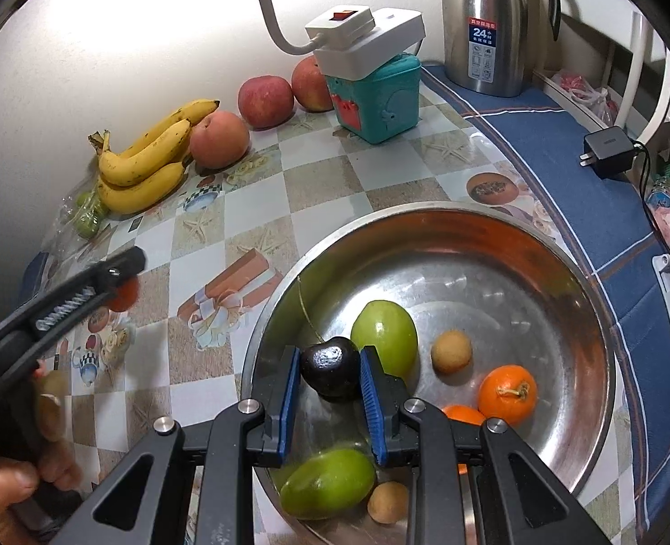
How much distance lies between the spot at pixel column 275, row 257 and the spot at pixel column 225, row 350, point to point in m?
0.083 meters
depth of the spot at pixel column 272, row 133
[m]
0.318 meters
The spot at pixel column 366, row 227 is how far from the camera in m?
0.181 meters
